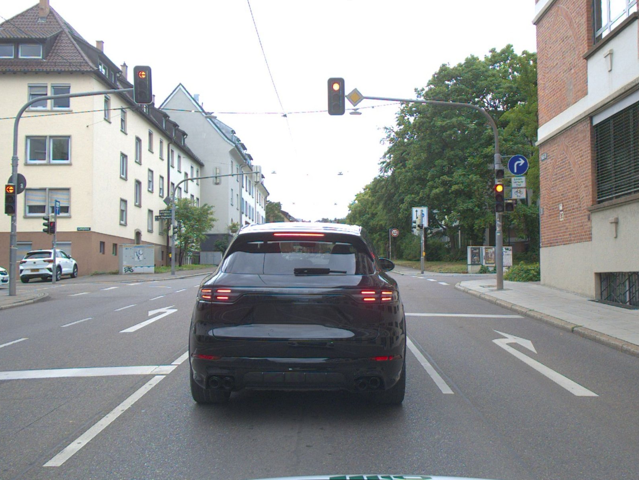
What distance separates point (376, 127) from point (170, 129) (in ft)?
62.7

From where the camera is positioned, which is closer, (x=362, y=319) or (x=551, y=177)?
(x=362, y=319)

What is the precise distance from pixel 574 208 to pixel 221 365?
1415 centimetres

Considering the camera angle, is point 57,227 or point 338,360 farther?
point 57,227

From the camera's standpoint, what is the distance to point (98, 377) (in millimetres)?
7371

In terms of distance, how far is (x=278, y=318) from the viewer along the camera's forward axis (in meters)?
5.25

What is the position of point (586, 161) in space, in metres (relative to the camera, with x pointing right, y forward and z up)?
(6.86, 16.24, 1.90)

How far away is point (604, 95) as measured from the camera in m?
15.1

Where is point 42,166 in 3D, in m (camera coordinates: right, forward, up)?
(-15.85, 37.60, 4.00)

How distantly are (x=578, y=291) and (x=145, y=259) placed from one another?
92.4 ft

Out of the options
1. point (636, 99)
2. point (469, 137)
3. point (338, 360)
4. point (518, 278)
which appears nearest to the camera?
point (338, 360)

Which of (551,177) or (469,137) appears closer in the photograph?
(551,177)

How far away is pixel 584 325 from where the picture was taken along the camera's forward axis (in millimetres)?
11199

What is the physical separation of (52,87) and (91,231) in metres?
8.25

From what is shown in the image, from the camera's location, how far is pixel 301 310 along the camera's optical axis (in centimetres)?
528

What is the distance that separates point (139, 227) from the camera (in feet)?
153

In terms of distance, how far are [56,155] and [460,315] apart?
3432cm

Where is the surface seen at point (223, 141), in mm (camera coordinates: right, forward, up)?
(-10174, 68867, 9981)

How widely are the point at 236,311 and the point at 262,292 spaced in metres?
0.26

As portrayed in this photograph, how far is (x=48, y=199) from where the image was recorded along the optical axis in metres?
37.5

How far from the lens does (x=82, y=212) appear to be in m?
37.5

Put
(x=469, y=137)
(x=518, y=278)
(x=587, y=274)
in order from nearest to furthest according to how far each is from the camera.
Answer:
(x=587, y=274) → (x=518, y=278) → (x=469, y=137)

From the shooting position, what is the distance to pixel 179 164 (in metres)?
59.5
